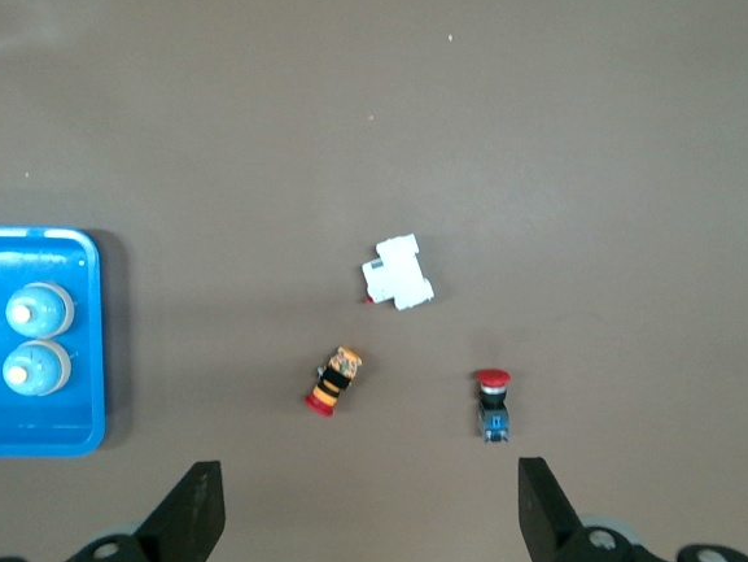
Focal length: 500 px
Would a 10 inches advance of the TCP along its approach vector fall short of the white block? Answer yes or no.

yes

